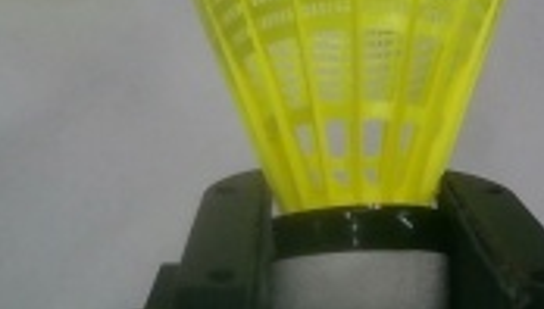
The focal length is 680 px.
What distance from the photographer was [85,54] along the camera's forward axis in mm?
232

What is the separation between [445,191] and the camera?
0.309 feet

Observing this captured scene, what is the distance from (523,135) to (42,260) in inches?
7.34

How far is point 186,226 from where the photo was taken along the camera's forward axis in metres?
0.214

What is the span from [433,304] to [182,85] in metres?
0.163

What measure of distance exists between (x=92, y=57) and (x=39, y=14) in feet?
0.078

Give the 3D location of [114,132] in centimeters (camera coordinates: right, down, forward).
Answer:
(-5.1, -0.7, 22.2)

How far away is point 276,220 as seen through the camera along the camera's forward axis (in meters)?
0.093

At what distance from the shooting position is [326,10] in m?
0.086

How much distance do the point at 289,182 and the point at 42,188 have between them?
5.32 inches

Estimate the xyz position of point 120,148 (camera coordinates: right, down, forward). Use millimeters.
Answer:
(-49, -2, 221)

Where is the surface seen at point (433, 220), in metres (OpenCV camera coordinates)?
(0.021, 0.009, 0.090)

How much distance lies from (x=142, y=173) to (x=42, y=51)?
2.13 inches

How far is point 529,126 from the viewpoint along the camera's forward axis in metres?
0.273

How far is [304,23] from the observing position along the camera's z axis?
0.087m

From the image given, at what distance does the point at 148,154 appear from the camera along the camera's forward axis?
222mm

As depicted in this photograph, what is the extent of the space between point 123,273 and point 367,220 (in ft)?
0.429

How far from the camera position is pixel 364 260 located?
0.087 metres
